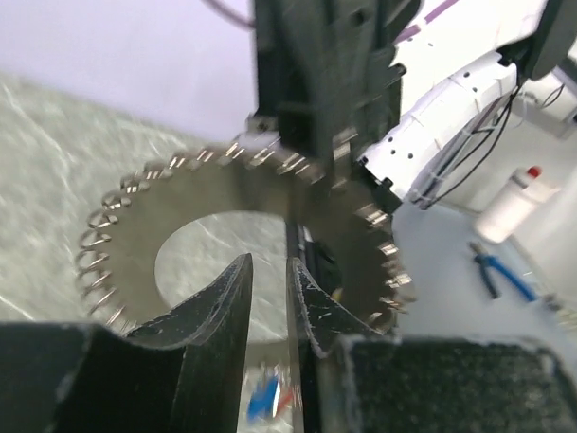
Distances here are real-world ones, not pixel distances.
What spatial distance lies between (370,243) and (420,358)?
11.2 centimetres

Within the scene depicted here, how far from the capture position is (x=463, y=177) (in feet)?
2.625

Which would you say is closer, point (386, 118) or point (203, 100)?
point (386, 118)

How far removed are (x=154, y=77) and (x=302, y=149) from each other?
59.8cm

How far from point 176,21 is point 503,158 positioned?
2.560 feet

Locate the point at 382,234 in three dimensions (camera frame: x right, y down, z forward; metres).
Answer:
(0.035, 0.007, 0.138)

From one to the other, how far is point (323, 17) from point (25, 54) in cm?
70.8

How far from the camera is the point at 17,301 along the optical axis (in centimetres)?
33.8

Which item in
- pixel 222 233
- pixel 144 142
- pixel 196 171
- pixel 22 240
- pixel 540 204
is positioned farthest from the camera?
pixel 540 204

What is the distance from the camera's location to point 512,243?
880 millimetres

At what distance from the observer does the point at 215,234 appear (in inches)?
20.21

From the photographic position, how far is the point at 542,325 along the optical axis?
0.649 meters

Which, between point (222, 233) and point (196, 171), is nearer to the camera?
point (196, 171)

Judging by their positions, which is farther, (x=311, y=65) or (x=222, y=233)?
(x=222, y=233)

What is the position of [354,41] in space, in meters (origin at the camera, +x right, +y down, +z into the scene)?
(0.029, -0.077, 0.163)

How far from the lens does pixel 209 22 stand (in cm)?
63.2

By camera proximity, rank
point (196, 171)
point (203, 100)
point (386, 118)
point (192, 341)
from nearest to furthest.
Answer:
point (192, 341)
point (196, 171)
point (386, 118)
point (203, 100)

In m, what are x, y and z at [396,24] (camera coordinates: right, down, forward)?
(0.082, -0.146, 0.281)

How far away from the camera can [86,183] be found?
1.614 ft

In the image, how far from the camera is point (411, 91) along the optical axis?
1.125 ft

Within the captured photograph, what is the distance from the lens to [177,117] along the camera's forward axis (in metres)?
0.728

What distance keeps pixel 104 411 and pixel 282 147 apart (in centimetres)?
17.8

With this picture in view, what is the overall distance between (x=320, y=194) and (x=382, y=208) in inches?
13.77
